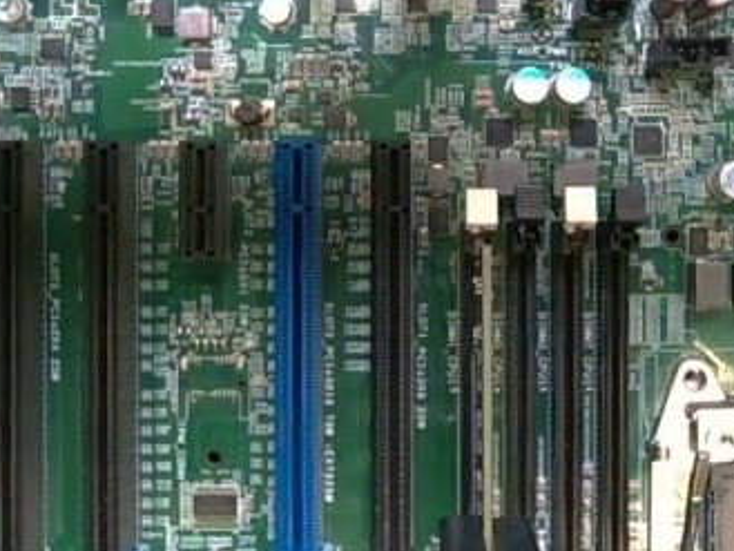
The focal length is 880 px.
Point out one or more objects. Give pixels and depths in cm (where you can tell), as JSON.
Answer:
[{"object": "ram", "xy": [489, 413]}, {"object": "motherboard", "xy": [230, 79], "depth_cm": 19.8}]

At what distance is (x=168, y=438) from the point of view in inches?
7.96

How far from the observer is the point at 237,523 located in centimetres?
20.2

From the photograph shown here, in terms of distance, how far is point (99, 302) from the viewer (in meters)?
0.199

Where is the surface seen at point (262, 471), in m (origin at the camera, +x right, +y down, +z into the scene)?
(-0.023, 0.044, 0.202)

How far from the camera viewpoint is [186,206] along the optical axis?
0.195 m

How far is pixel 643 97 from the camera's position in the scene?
19.4 centimetres

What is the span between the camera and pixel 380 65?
0.644 feet

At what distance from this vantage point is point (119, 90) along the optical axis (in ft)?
0.652

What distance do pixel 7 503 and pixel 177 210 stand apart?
0.240 feet

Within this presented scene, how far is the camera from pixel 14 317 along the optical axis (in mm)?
199

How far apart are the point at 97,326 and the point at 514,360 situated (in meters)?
0.093

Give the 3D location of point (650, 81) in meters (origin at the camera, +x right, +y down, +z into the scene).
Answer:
(0.065, -0.044, 0.194)

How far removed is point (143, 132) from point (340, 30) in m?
0.050

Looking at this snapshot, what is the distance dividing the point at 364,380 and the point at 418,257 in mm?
30
